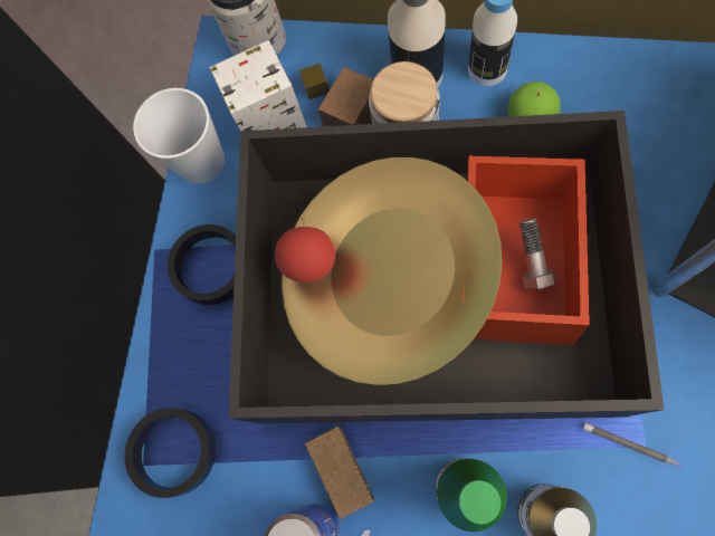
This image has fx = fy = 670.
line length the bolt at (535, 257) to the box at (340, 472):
30.5 centimetres
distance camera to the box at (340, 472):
69.9 centimetres
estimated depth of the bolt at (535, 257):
69.3 centimetres
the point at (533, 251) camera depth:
69.3 centimetres
